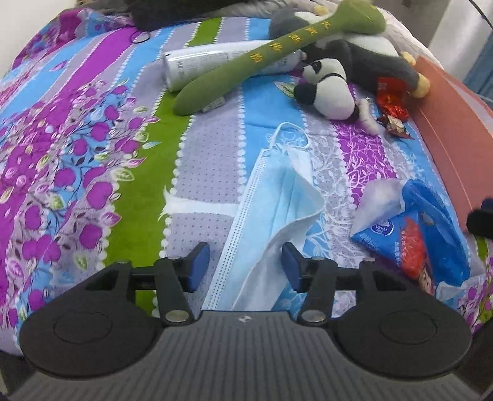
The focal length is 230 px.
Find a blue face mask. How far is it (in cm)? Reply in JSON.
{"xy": [281, 202], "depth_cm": 19.8}
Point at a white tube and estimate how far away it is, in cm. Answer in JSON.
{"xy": [184, 64], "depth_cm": 25.1}
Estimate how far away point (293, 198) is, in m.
0.201
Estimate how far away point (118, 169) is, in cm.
17.3
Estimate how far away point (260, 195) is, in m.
0.199
